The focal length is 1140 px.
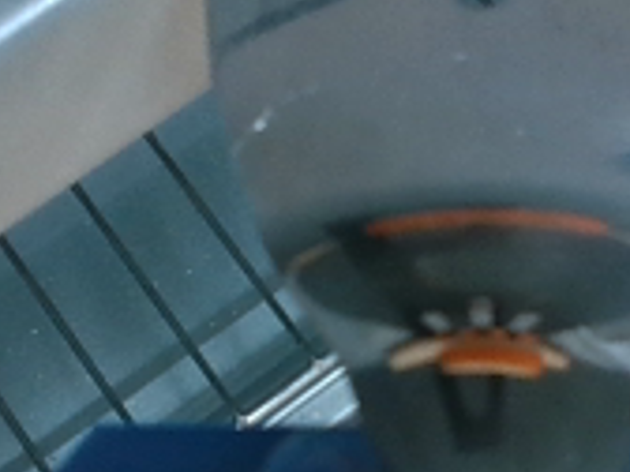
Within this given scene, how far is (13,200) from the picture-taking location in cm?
13.3

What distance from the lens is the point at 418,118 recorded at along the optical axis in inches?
3.93

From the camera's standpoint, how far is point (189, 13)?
12.9 centimetres

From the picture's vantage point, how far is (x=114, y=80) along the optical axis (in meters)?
0.13

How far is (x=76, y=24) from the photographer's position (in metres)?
0.12

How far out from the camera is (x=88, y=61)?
12.6 cm
